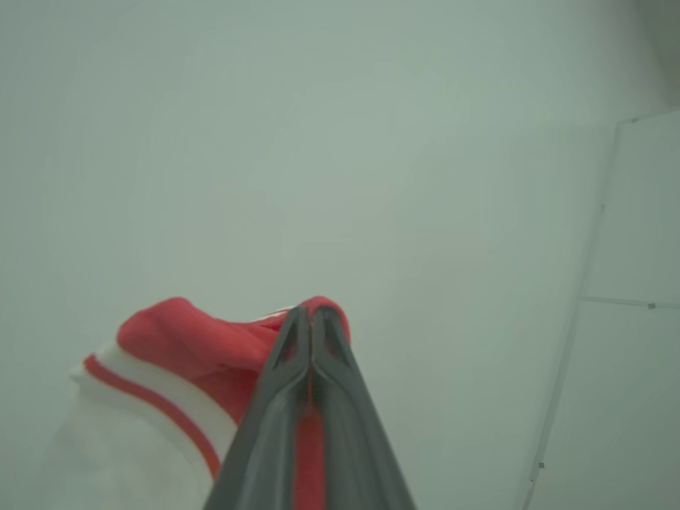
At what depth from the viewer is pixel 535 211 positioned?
35.22 inches

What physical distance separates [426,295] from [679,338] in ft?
1.967

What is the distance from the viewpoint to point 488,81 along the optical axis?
2.622 ft

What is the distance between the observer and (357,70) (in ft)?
2.142

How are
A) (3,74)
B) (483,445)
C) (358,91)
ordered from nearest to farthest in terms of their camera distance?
(3,74), (358,91), (483,445)

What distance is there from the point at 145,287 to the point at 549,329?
959 millimetres

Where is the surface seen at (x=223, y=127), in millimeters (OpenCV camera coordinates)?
(-186, -203, 555)

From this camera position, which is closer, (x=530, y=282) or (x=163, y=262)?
(x=163, y=262)

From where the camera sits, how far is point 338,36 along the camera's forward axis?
2.077ft

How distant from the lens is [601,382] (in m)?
0.844

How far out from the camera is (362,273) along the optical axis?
2.255 feet

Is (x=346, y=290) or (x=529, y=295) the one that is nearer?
(x=346, y=290)

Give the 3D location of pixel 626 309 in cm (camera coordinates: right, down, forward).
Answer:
(65.3, 12.5, 84.4)

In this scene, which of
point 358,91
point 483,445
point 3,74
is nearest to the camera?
point 3,74

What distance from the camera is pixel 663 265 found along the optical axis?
840 millimetres

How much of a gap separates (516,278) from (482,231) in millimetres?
161

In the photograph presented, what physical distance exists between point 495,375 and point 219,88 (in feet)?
2.795

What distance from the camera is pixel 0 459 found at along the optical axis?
42.0cm

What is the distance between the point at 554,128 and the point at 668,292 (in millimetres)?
453

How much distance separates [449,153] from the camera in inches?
30.10

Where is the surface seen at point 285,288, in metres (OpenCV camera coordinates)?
(-0.100, 0.059, 0.615)

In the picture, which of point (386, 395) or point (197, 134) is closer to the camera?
point (197, 134)

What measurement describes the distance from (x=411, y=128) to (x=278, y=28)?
295mm
